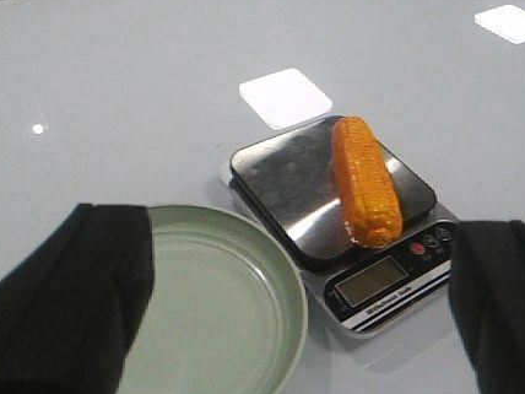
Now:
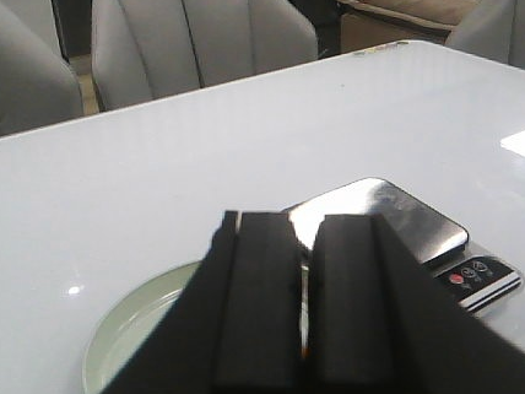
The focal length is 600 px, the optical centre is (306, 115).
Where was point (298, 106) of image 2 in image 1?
[267, 2]
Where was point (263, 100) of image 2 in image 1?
out of view
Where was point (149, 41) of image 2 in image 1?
out of view
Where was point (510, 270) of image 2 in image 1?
hidden
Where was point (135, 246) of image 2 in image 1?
[72, 172]
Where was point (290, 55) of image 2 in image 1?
out of view
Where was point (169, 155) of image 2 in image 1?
[118, 54]
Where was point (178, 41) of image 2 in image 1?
out of view
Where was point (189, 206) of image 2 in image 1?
[136, 125]
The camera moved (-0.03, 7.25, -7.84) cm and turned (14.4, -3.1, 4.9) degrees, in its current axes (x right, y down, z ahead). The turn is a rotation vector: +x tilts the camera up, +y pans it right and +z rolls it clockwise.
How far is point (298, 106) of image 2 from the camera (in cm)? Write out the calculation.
Match in image 1: (267, 2)
Lens distortion: small
Corrected for the turn = (267, 2) rotated by (-14.4, 3.1, -4.9) degrees = (297, 156)
Parallax in y = 156 - 106 = 50 px
Pixels from centre = 156 - 115 = 41 px
Depth = (focal length * move down - pixels from centre * move ahead) / parallax = (600 * 7.25 - 41 * (-7.84)) / 50 = (4350 - (-321.44)) / 50 = 4671.44 / 50 = 93.4 cm
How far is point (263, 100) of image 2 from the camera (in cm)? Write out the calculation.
Match in image 1: out of view, so can't triangulate
Depth ~ 94.7 cm
